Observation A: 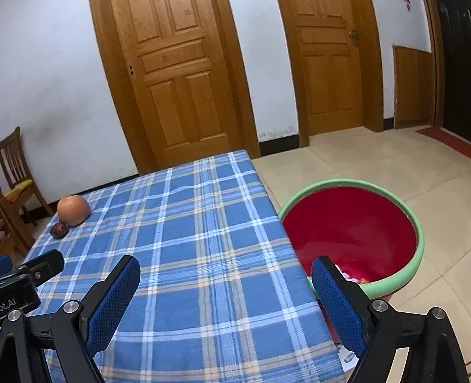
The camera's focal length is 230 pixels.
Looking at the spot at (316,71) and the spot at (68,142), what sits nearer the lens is the spot at (68,142).
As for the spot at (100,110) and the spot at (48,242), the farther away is the spot at (100,110).
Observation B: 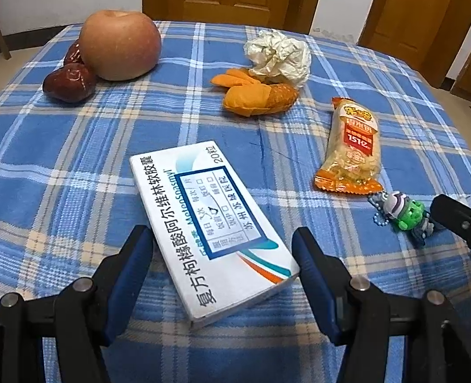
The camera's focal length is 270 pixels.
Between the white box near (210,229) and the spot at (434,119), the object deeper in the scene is the spot at (434,119).
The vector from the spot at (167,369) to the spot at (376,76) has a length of 0.4m.
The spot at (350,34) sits 1.4m from the camera.
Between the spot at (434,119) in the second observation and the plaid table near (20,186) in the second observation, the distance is 0.4m.
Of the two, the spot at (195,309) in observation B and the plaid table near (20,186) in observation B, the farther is the plaid table near (20,186) in observation B.
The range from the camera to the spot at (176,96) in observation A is 1.7m.
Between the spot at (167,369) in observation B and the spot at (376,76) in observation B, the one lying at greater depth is the spot at (376,76) in observation B.
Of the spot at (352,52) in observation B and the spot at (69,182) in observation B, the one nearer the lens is the spot at (69,182) in observation B.
